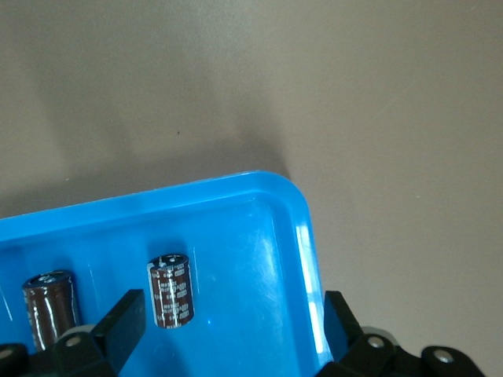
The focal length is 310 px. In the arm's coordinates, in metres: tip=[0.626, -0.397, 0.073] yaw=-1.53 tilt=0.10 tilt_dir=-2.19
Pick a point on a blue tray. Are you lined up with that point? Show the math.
Blue tray: at (241, 225)
Where the gripper would land: (233, 256)
Offset right in the picture ≈ 0.007 m
Offset up in the picture ≈ 0.024 m
Picture right, in the arm's axes = (cos(yaw), sin(yaw)) = (cos(-1.53), sin(-1.53)) = (0.041, -0.999)
Picture up, in the arm's axes = (-sin(yaw), cos(yaw)) = (0.999, 0.041)
Move = offset right · picture right + offset up · picture up = 0.007 · (0.041, -0.999) + 0.024 · (0.999, 0.041) = (0.024, -0.006) m
New position = tip + move = (0.626, -0.397) + (0.024, -0.006) = (0.650, -0.403) m
Distance to move = √(0.024² + (-0.006)²) = 0.025 m
Lined up (within 0.02 m)? 0.025 ≥ 0.02, so no
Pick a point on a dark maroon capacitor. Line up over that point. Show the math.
Dark maroon capacitor: at (168, 270)
Where the gripper would land: (233, 256)
Offset right in the picture ≈ -0.045 m
Offset up in the picture ≈ 0.002 m
Picture right, in the arm's axes = (cos(yaw), sin(yaw)) = (cos(-1.53), sin(-1.53)) = (0.041, -0.999)
Picture up, in the arm's axes = (-sin(yaw), cos(yaw)) = (0.999, 0.041)
Move = offset right · picture right + offset up · picture up = -0.045 · (0.041, -0.999) + 0.002 · (0.999, 0.041) = (0.000, 0.045) m
New position = tip + move = (0.626, -0.397) + (0.000, 0.045) = (0.626, -0.352) m
Distance to move = √(0.000² + 0.045²) = 0.045 m
Lined up to begin with (within 0.02 m)? 0.045 ≥ 0.02, so no
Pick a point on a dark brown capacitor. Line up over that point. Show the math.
Dark brown capacitor: at (49, 292)
Where the gripper would land: (233, 256)
Offset right in the picture ≈ -0.129 m
Offset up in the picture ≈ -0.012 m
Picture right, in the arm's axes = (cos(yaw), sin(yaw)) = (cos(-1.53), sin(-1.53)) = (0.041, -0.999)
Picture up, in the arm's axes = (-sin(yaw), cos(yaw)) = (0.999, 0.041)
Move = offset right · picture right + offset up · picture up = -0.129 · (0.041, -0.999) + (-0.012) · (0.999, 0.041) = (-0.017, 0.128) m
New position = tip + move = (0.626, -0.397) + (-0.017, 0.128) = (0.609, -0.269) m
Distance to move = √((-0.017)² + 0.128²) = 0.129 m
Lined up to begin with (within 0.02 m)? 0.129 ≥ 0.02, so no
